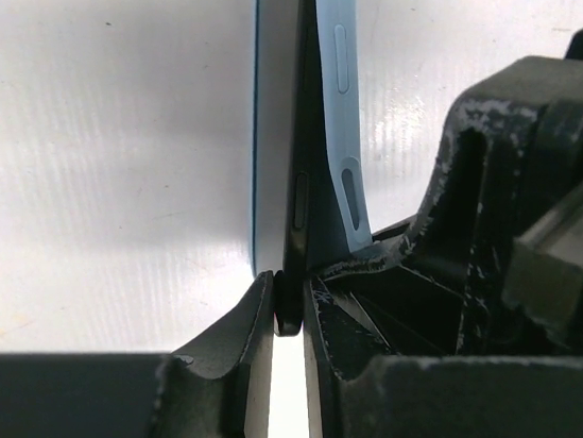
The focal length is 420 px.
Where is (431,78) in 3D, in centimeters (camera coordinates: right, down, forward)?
(6.1, -6.1, 18.3)

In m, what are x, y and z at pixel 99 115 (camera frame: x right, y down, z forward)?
(-0.078, -0.042, 0.170)

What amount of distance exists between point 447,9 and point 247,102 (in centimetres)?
9.2

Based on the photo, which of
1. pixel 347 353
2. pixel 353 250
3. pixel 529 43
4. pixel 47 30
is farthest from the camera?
pixel 529 43

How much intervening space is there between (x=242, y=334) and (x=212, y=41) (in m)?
0.13

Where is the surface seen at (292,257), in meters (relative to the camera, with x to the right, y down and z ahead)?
(0.000, 0.012, 0.131)

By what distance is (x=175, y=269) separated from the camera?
19.2 centimetres

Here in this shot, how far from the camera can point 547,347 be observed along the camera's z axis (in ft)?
0.19

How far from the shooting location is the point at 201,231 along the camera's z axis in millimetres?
188

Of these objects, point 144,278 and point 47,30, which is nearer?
point 47,30

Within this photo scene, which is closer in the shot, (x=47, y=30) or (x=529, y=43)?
(x=47, y=30)

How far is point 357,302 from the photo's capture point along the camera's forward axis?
114 millimetres

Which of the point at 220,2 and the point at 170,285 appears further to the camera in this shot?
the point at 170,285

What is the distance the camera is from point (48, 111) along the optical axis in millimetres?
168

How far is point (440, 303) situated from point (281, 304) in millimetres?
58

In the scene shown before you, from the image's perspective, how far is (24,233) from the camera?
0.18 meters

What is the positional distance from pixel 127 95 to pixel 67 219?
0.06 m

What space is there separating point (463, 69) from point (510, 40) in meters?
0.02

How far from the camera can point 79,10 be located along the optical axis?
16.0cm

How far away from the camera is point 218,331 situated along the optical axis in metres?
0.09

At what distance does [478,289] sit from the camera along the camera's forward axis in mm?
69

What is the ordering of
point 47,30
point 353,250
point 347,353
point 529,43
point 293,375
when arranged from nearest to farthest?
point 347,353 < point 353,250 < point 47,30 < point 529,43 < point 293,375

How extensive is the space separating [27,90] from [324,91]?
0.12 meters
